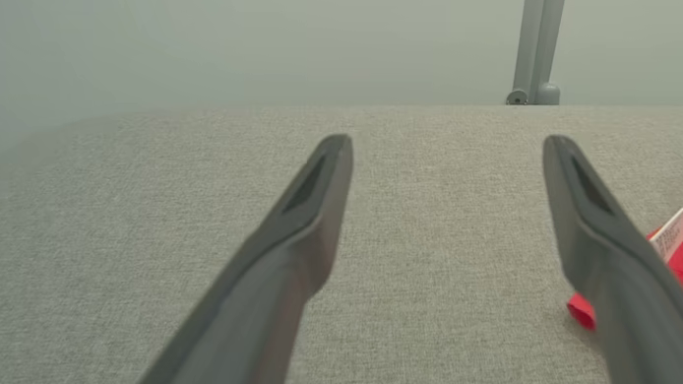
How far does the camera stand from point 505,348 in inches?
9.51

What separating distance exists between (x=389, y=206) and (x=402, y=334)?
98 mm

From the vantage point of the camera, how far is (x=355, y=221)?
1.056 feet

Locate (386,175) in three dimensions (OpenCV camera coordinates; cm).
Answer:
(3.4, -1.2, 35.9)

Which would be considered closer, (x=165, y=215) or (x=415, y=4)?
(x=165, y=215)

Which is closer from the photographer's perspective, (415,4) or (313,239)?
(313,239)

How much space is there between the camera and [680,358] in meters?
0.057

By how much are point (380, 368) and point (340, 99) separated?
0.581 m

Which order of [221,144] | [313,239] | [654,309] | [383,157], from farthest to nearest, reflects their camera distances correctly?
1. [221,144]
2. [383,157]
3. [313,239]
4. [654,309]

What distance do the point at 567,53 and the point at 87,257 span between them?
70.0 cm

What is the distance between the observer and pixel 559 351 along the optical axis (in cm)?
23.7

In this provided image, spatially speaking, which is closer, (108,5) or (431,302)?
(431,302)

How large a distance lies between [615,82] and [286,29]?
551mm

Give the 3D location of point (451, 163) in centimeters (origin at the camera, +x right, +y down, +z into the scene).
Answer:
(8.5, -2.1, 36.6)

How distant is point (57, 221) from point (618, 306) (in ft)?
1.210

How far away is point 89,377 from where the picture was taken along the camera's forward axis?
0.857 feet

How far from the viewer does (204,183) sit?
0.373 meters

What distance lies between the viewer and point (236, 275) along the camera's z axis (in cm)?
7.6

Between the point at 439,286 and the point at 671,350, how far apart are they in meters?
0.219

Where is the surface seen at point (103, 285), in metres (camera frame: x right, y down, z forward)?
(-0.131, 0.051, 0.306)

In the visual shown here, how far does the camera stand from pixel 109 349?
0.893 feet

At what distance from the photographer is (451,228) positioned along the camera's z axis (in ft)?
1.008

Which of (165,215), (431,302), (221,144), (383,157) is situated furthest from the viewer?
(221,144)
